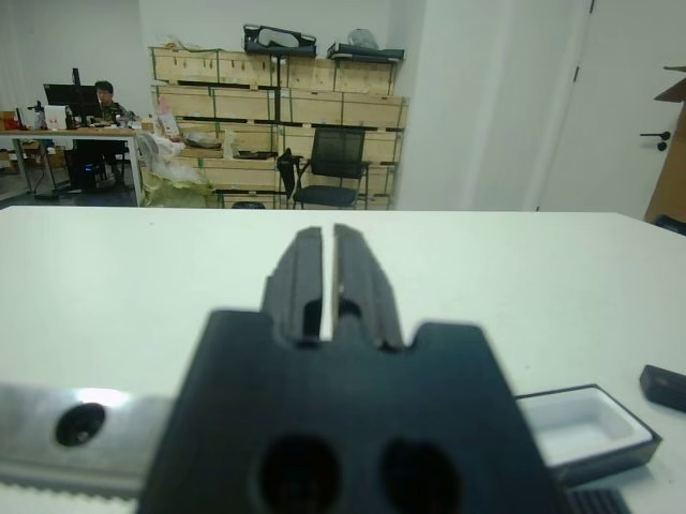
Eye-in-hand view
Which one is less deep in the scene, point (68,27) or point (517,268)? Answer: Point (517,268) is nearer.
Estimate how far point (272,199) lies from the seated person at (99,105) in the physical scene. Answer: 6.0 feet
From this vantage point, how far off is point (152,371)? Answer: About 0.8 feet from the camera.
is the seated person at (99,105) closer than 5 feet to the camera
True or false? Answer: false
